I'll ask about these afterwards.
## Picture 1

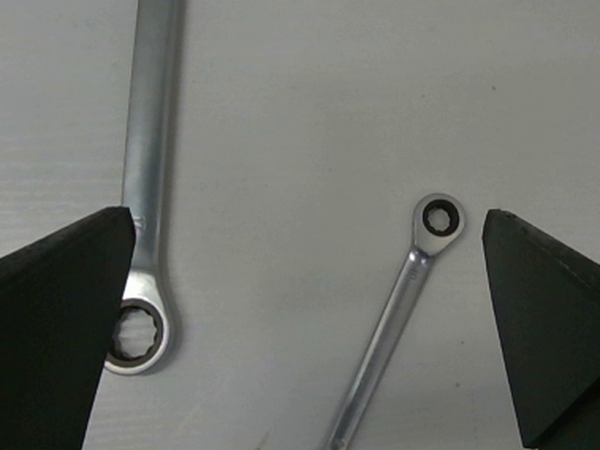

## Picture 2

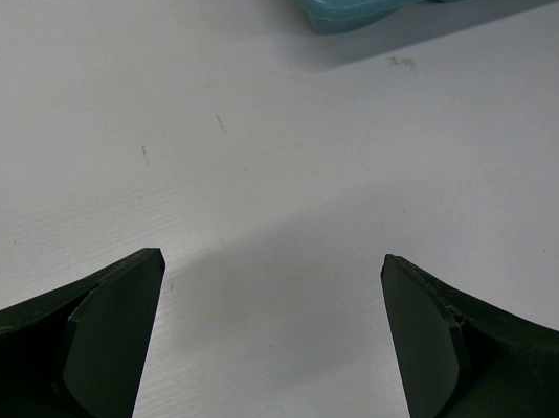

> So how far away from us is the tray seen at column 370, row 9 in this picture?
0.270 meters.
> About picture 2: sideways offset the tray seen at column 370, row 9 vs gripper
Right 0.060 meters.
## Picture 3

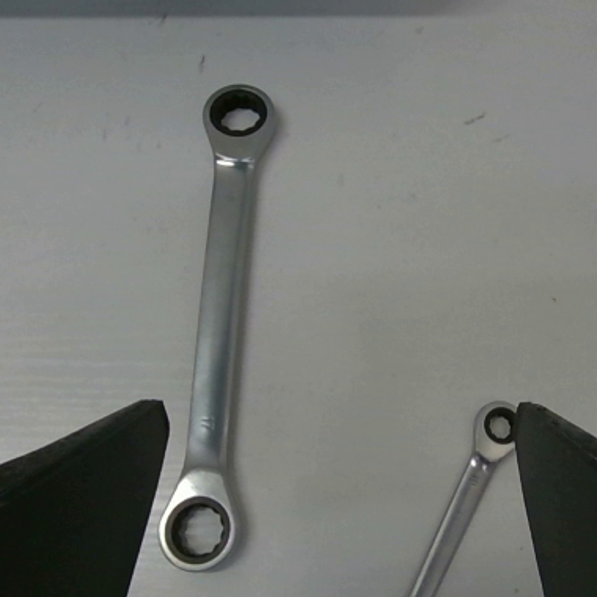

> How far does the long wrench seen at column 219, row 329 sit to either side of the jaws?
Left 0.059 meters.
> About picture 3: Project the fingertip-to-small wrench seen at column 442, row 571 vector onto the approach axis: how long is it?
0.010 meters.
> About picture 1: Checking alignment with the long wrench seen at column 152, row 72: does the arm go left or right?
Left.
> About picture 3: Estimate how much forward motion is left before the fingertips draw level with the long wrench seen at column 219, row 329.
0.101 meters.
